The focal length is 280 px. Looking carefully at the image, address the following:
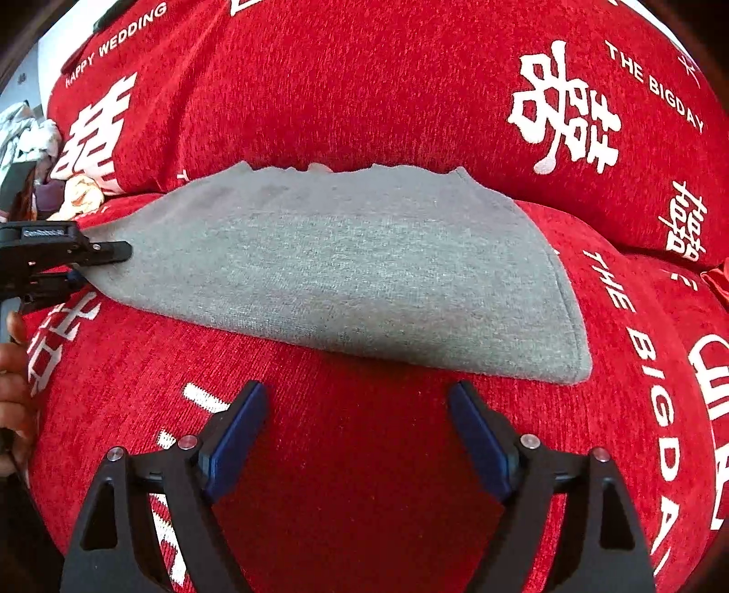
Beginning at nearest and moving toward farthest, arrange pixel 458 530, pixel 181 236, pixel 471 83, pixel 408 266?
pixel 458 530, pixel 408 266, pixel 181 236, pixel 471 83

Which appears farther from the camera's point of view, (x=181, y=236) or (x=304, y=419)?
(x=181, y=236)

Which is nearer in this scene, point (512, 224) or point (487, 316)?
point (487, 316)

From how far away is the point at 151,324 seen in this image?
5.16 inches

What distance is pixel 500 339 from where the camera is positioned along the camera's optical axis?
0.114 meters

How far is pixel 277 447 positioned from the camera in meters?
0.093

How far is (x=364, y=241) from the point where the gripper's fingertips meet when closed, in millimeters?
82

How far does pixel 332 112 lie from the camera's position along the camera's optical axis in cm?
27.9

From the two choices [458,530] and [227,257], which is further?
[227,257]

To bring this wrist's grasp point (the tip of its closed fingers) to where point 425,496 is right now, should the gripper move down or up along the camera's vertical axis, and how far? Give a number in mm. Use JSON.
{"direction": "down", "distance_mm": 28}

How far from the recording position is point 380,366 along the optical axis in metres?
0.118

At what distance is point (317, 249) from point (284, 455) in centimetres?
10.8

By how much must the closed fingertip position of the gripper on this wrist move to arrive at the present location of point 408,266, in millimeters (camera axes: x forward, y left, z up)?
(15, -26, 60)

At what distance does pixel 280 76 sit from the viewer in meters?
0.252

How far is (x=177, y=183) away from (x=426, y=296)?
49.0cm

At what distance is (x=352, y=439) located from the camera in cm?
9.6

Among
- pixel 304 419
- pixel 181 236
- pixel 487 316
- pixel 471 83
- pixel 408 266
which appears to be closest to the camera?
pixel 304 419

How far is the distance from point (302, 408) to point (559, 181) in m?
0.367

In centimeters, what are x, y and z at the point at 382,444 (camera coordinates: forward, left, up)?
(9.4, -0.9, -4.9)

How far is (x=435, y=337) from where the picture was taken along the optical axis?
11.8 cm

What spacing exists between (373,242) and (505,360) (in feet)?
0.310

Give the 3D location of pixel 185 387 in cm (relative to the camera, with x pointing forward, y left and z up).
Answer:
(10.7, 7.8, -3.4)

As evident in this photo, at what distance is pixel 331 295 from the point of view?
135 mm

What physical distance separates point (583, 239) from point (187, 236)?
37.8 centimetres

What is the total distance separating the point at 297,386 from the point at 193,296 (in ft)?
0.265

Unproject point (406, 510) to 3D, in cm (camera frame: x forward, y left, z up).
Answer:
(7.8, -1.7, -6.8)

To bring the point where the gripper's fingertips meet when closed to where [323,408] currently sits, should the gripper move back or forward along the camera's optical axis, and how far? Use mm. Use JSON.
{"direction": "back", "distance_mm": 25}
